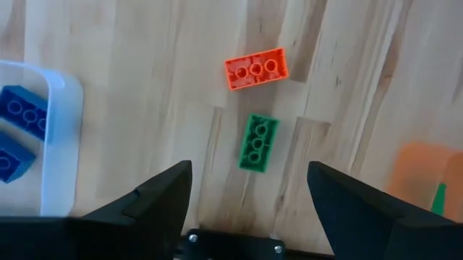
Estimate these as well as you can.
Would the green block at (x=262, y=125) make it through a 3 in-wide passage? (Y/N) Y
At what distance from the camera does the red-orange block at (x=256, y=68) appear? approx. 10.0 in
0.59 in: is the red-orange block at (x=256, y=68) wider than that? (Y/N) Y
